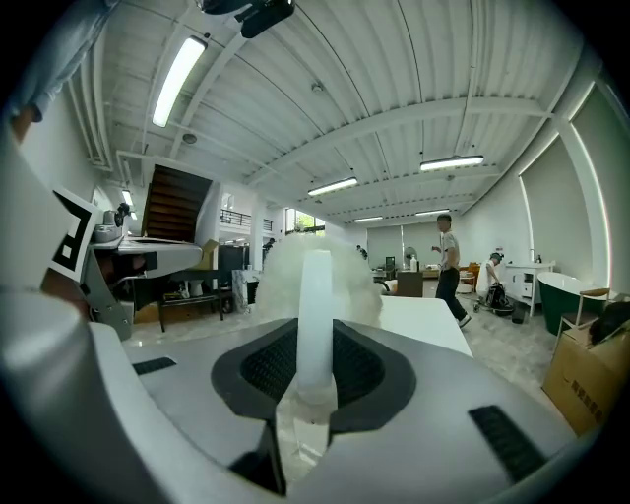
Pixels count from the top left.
[request] which one is more distant point (425, 201) or point (320, 174)
[reply] point (425, 201)
[request] What distance is there between point (320, 174) and point (257, 142)?
[reply] 5.1 feet
[request] Is point (209, 235) less than 20 feet out from the lens? (Y/N)
[reply] Y
[request] Tell me how far it is between point (209, 235) and point (307, 151).
[reply] 9.0 feet
[request] Farther one, point (340, 156) or point (257, 142)?
[reply] point (340, 156)
[request] How far is it from point (425, 201) over to point (340, 156)?
[reply] 12.1 feet
[request] How far away does point (255, 185) sit from the point where this was shot?
[reply] 10.9 feet
